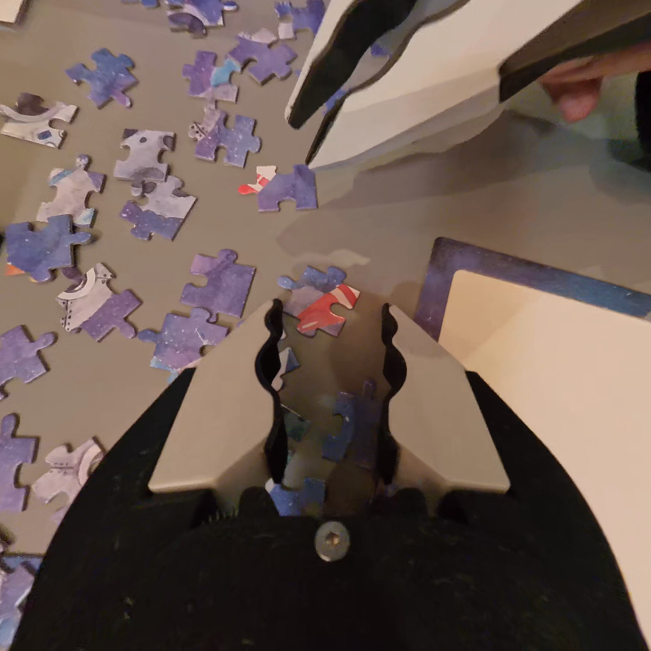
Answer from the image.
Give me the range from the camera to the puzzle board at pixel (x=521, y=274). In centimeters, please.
15.7 cm
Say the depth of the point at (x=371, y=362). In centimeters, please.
14.8 cm
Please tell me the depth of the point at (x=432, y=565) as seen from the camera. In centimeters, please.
4.5 cm
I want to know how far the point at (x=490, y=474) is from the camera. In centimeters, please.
6.2 cm
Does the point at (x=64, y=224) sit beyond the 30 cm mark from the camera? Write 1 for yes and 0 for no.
0
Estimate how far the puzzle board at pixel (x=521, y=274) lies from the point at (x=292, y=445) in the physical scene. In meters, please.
0.148 m
